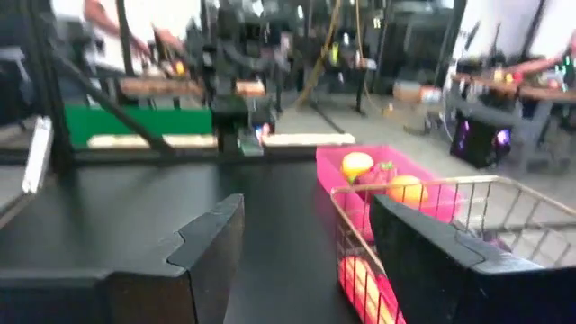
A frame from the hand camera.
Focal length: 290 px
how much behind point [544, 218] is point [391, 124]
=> 1.95 m
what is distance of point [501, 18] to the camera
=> 3.87 m
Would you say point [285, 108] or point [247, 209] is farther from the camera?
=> point [285, 108]
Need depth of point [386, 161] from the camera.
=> 0.69 m
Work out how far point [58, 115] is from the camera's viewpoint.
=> 0.59 m
